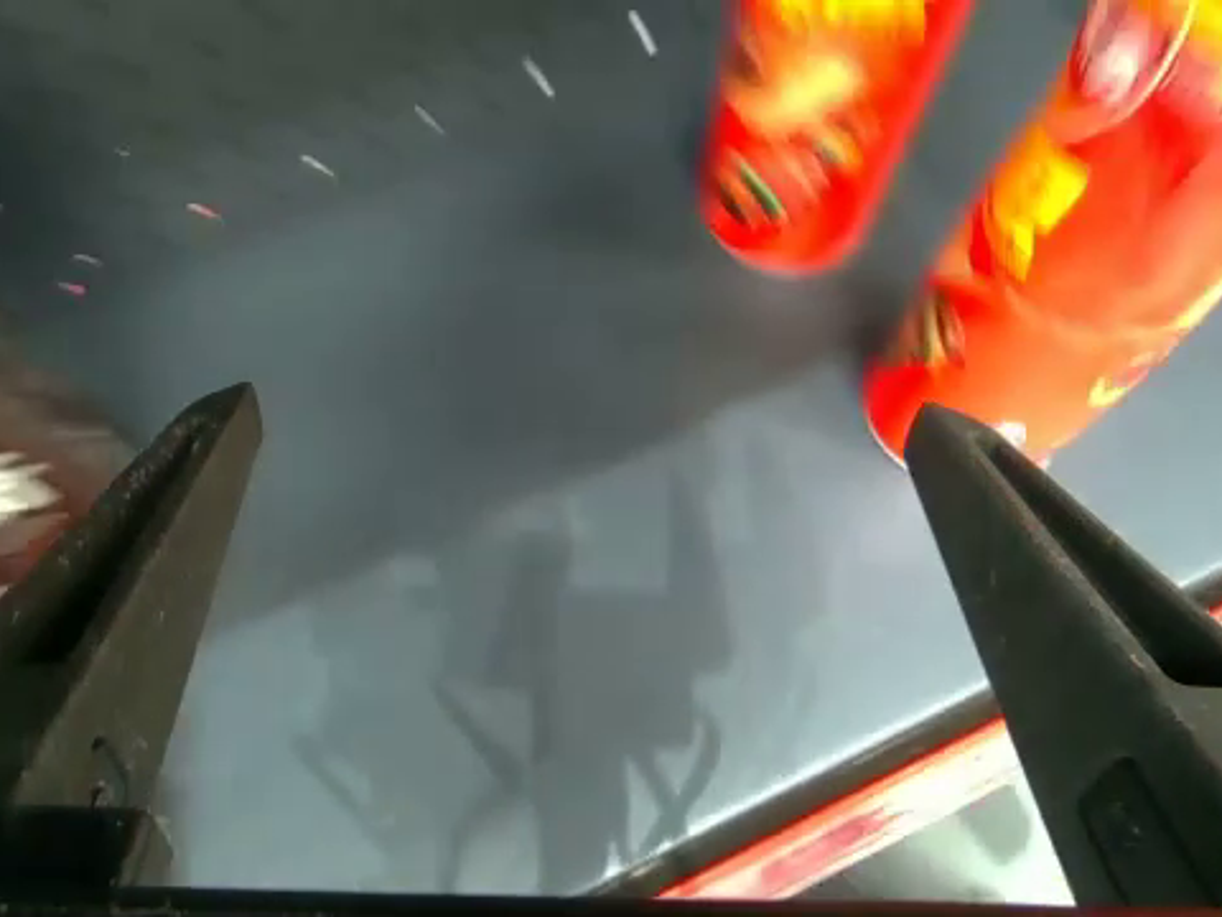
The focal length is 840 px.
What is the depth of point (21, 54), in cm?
27.2
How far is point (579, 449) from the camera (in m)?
0.315
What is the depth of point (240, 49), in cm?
30.2
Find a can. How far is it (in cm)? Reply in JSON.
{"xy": [1164, 174], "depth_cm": 16.7}
